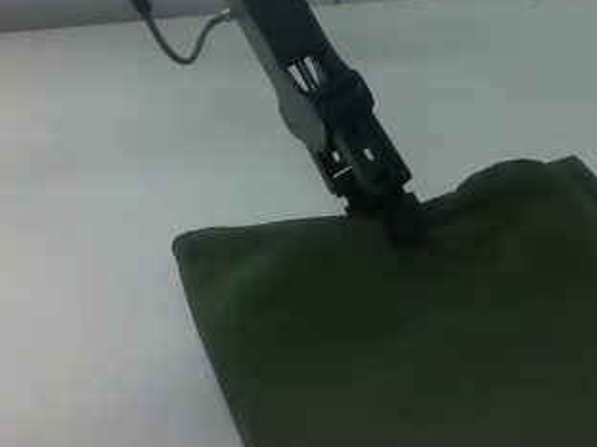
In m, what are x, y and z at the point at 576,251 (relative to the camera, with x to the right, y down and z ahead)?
(0.135, 0.014, 0.557)

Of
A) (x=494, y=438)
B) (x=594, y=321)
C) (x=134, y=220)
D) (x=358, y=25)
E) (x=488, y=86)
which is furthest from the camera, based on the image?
(x=358, y=25)

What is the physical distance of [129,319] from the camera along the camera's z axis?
0.54 meters

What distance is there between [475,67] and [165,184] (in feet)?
0.84

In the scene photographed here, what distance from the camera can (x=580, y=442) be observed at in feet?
1.45

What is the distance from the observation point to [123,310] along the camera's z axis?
1.781 feet

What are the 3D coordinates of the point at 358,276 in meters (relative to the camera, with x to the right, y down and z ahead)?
(0.027, 0.024, 0.532)

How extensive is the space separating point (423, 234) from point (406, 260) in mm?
19

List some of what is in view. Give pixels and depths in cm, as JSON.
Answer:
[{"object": "cloth", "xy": [548, 402], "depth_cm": 46.3}]

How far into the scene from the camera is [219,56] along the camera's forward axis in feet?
2.69

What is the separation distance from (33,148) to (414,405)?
33.0cm

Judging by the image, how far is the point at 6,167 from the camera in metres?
0.68

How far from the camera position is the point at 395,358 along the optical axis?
1.600ft

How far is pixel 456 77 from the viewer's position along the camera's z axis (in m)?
0.78

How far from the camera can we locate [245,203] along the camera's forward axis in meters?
0.63

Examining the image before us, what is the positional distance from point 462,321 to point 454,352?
22mm

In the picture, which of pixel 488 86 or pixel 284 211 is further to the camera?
pixel 488 86

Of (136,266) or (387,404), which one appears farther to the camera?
(136,266)
